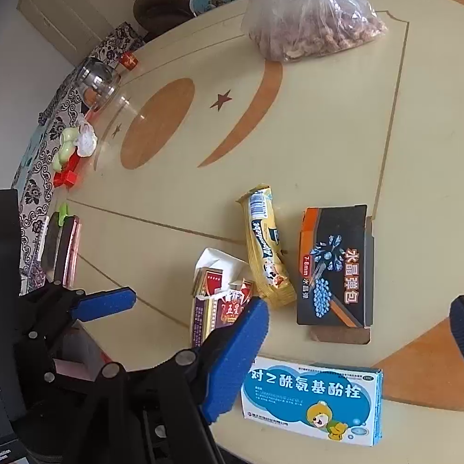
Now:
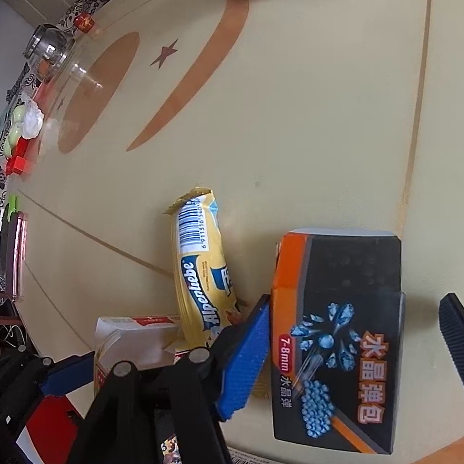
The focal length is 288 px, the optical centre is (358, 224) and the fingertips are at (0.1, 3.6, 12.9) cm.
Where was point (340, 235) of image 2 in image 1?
[335, 207]
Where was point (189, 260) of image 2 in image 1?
[257, 222]
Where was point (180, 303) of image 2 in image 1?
[250, 249]
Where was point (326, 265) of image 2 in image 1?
[328, 219]
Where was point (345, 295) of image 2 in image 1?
[337, 231]
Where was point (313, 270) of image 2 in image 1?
[321, 222]
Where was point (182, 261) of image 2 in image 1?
[252, 222]
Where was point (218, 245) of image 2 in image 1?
[272, 217]
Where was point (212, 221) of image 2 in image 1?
[269, 204]
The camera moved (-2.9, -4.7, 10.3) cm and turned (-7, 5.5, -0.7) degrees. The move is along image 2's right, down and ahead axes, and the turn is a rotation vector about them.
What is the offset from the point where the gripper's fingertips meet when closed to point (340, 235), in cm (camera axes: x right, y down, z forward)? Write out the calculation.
In image 1: (335, 207)
Lens distortion: small
Without the rotation = (335, 207) rotated by (7, -5.5, 0.7) degrees = (307, 170)
Disparity in y = 170 - 235 = -65 px
Pixels from centre = 170 - 224 = -54 px
Depth = (focal length * move down - pixels from centre * move ahead) / disparity = (288 * (-4.7) - (-54) * 10.3) / (-65) = (-1353.6 - (-556.2)) / (-65) = -797.4 / (-65) = 12.3 cm
Right of the camera = (x - centre x) * depth / focal length = (340 - 358) * 12.3 / 288 = -0.8 cm
Down from the camera = (y - centre y) * depth / focal length = (235 - 224) * 12.3 / 288 = 0.5 cm
From the fingertips = (right, down, depth) - fingertips = (-0.8, 0.5, 12.3) - (0.1, 3.6, 12.9) = (-0.9, -3.1, -0.6) cm
Between the fingers? no
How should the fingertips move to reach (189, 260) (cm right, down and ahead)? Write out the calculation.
In image 1: (257, 222)
Lens distortion: large, but it has little effect on this depth
Without the rotation = (257, 222) rotated by (7, -5.5, 0.7) degrees = (224, 184)
Disparity in y = 184 - 260 = -76 px
Pixels from centre = 184 - 224 = -40 px
Depth = (focal length * move down - pixels from centre * move ahead) / disparity = (288 * (-4.7) - (-40) * 10.3) / (-76) = (-1353.6 - (-412)) / (-76) = -941.6 / (-76) = 12.4 cm
Right of the camera: about -8.4 cm
Down from the camera: about 1.8 cm
From the fingertips = (right, down, depth) - fingertips = (-8.4, 1.8, 12.4) - (0.1, 3.6, 12.9) = (-8.5, -1.8, -0.5) cm
Between the fingers? no
